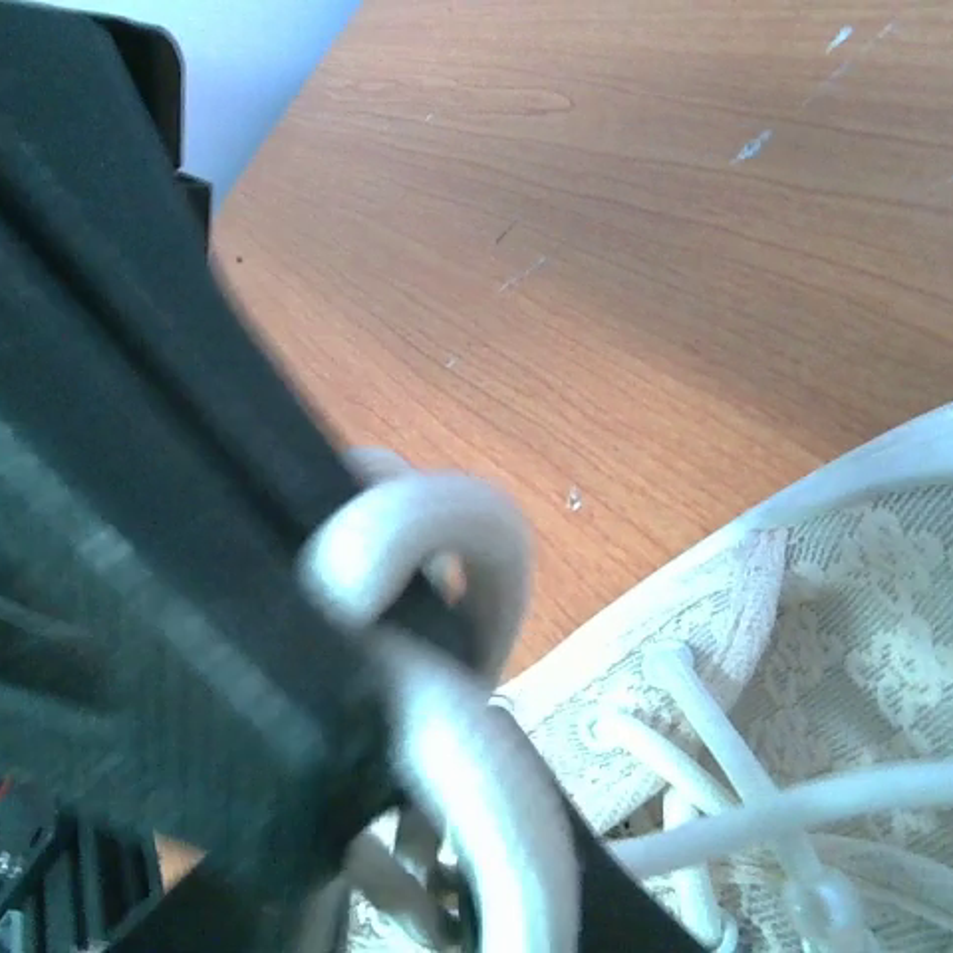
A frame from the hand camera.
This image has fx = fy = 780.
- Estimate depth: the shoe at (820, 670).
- Around 0.130 m.
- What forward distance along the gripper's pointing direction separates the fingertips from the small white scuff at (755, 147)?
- Close to 0.185 m.
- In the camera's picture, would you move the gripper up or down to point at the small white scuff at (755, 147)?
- Should be up.
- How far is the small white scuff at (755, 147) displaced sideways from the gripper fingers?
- My estimate is 0.105 m right.
